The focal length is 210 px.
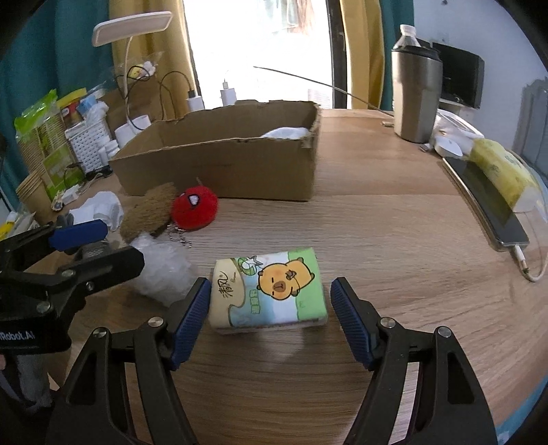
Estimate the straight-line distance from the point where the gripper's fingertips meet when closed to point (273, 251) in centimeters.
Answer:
3.5

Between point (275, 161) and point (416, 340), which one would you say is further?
point (275, 161)

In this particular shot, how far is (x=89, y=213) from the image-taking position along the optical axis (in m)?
0.219

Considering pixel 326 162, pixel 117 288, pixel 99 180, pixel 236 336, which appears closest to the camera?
pixel 236 336

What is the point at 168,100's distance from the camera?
424 mm

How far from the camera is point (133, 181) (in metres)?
0.230

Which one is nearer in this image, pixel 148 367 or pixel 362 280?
pixel 148 367

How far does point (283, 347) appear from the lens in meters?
0.108

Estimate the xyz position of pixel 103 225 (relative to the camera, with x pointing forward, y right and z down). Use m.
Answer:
(0.144, -0.148, 0.002)

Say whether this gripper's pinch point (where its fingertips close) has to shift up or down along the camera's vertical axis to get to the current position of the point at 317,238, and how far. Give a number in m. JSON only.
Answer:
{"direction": "up", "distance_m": 0.025}

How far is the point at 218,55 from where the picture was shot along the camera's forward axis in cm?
139.7

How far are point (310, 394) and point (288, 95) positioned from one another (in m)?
2.052

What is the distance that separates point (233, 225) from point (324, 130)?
9.62 inches

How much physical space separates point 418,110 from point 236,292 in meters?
0.347

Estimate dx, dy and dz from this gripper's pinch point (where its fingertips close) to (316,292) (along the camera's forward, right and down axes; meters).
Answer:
(-0.024, 0.023, -0.001)

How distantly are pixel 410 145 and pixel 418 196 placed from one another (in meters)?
0.142

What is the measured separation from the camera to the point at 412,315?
0.343 feet

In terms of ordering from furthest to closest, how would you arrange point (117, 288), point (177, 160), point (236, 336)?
point (177, 160)
point (117, 288)
point (236, 336)

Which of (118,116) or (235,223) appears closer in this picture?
(235,223)

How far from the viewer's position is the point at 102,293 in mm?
144

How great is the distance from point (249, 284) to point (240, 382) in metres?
0.060

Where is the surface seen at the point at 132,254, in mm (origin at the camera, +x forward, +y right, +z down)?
(98, -77, 17)

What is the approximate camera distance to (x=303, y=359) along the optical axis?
101mm

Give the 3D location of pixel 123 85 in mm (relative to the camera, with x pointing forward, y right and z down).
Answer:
(309, -333, -314)

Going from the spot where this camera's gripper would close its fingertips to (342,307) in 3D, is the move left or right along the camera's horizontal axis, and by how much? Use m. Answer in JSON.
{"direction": "right", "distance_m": 0.035}

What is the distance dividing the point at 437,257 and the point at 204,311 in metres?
0.172

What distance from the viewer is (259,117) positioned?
257mm
